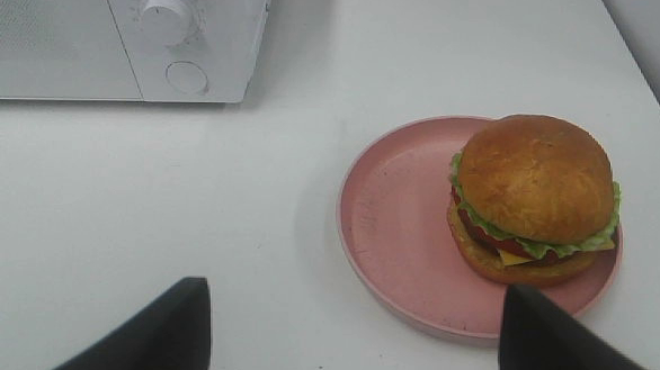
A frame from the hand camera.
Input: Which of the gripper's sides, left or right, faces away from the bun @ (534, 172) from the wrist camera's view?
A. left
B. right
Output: A
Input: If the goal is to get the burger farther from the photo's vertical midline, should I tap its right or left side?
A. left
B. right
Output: A
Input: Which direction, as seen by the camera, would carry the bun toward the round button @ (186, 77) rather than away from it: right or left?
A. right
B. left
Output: B
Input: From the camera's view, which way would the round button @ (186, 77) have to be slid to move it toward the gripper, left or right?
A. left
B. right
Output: B
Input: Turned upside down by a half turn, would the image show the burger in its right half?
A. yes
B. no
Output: B
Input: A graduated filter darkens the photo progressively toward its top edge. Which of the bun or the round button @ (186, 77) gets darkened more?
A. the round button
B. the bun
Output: A
